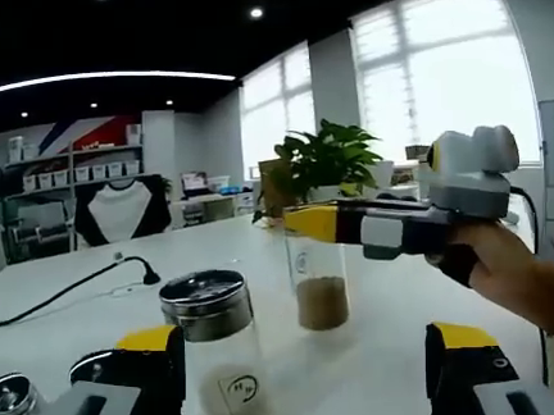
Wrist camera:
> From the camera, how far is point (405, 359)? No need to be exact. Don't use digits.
Twenty centimetres
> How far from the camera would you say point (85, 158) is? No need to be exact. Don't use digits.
Three hundred ninety-two centimetres
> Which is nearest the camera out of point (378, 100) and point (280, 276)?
Point (280, 276)
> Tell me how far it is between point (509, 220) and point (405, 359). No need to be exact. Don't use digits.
Sixty-five centimetres
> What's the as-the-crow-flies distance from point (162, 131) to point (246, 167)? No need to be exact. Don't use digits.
One hundred ninety-nine centimetres
